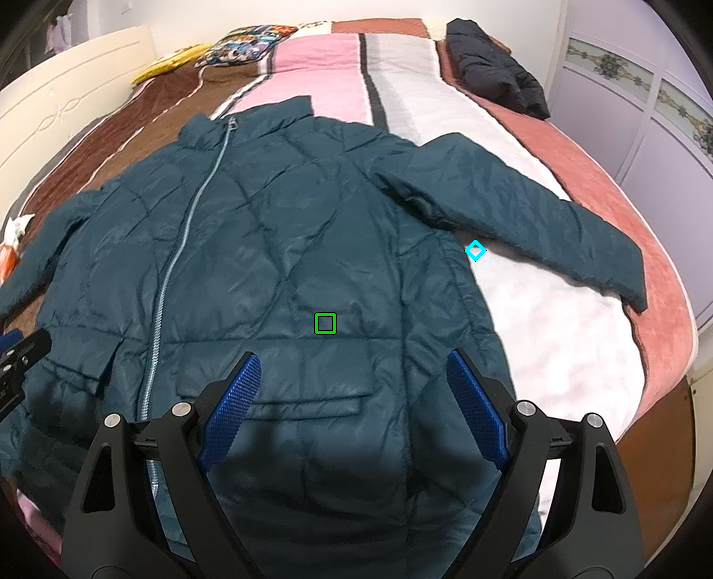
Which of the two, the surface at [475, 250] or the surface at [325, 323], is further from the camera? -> The surface at [475, 250].
